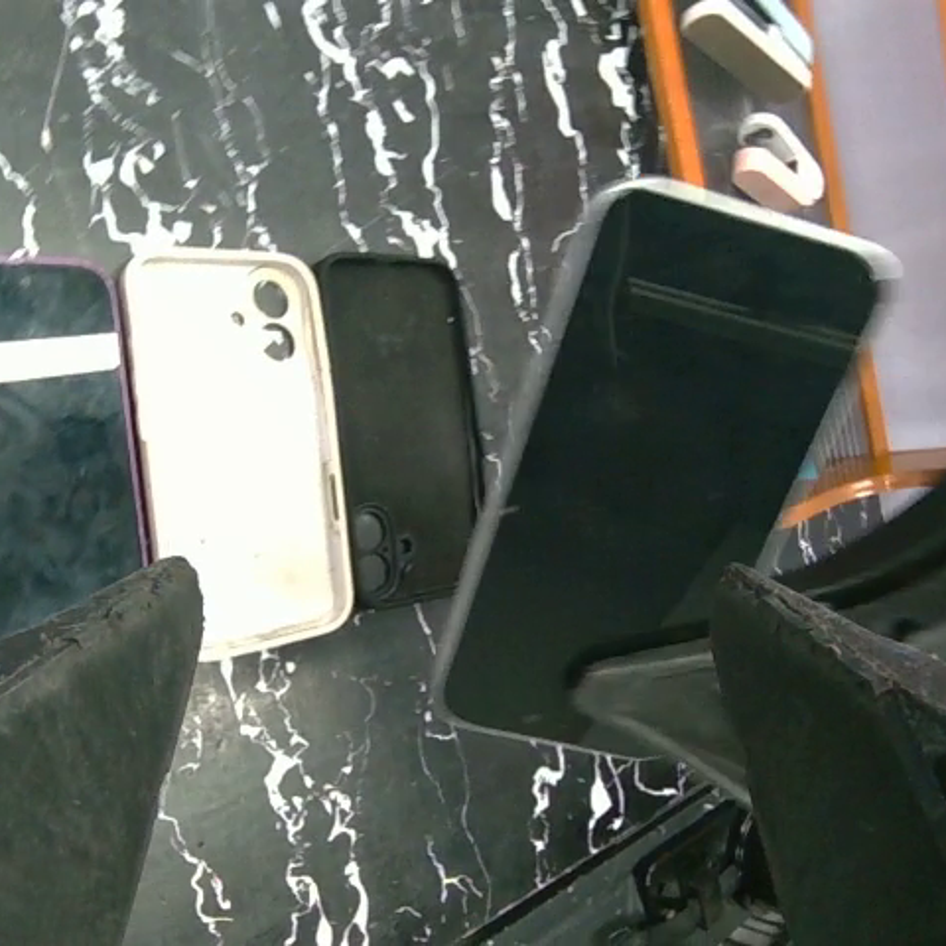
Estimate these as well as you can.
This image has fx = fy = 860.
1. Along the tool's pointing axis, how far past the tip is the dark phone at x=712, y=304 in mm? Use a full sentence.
The dark phone at x=712, y=304 lies ahead of the gripper tips, along the gripper axis, by 65 millimetres.
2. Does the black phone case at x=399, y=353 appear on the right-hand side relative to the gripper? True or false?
false
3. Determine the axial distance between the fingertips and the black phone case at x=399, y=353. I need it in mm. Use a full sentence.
The forward offset of the black phone case at x=399, y=353 from the gripper's fingertips along the tool axis is 205 millimetres.
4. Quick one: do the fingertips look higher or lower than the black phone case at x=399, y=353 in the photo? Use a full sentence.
The fingertips are lower in the photo.
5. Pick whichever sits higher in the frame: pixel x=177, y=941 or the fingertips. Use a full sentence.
The fingertips are higher in the frame.
